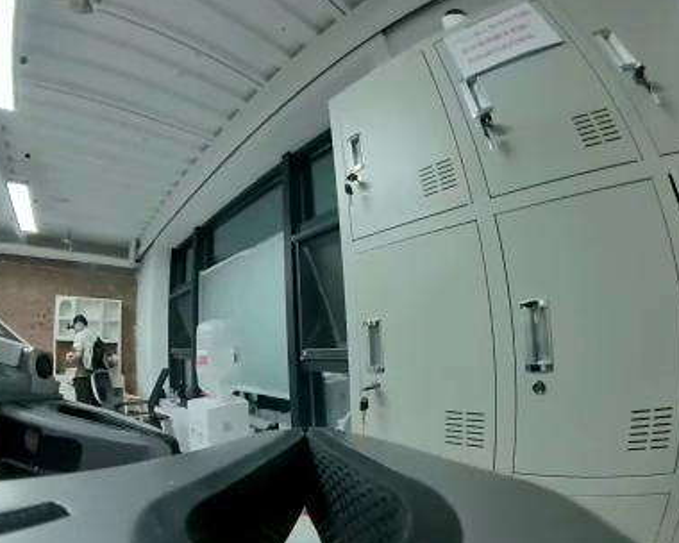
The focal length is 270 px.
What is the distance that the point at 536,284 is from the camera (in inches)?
14.55

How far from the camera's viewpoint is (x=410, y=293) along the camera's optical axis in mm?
502

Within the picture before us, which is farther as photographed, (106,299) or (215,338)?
(106,299)

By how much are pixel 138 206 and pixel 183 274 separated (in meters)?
1.102

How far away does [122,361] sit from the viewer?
10.464ft

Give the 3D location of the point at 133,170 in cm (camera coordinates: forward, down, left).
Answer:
(223.2, -107.9, 205.6)

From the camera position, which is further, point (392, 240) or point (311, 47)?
point (311, 47)

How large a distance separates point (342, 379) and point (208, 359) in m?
0.872

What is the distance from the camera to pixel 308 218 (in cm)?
198.1

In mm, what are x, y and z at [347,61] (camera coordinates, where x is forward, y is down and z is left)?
(1385, -1224, -69)

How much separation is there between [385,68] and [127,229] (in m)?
4.250

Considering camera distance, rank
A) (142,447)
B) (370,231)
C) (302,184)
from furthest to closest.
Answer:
(302,184)
(370,231)
(142,447)

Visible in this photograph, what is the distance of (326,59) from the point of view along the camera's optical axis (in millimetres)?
1428

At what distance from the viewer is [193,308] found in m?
2.858

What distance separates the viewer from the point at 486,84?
451mm

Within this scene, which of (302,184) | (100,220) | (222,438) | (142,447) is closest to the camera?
(142,447)

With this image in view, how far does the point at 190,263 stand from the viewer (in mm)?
3315

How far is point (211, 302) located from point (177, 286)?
3.798ft

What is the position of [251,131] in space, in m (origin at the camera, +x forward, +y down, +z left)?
(1.850, -1.059, 0.637)

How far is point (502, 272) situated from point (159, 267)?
417.0 centimetres

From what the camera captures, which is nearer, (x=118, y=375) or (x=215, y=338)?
(x=215, y=338)

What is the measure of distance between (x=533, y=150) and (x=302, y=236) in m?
1.517

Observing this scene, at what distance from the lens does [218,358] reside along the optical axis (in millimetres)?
1443
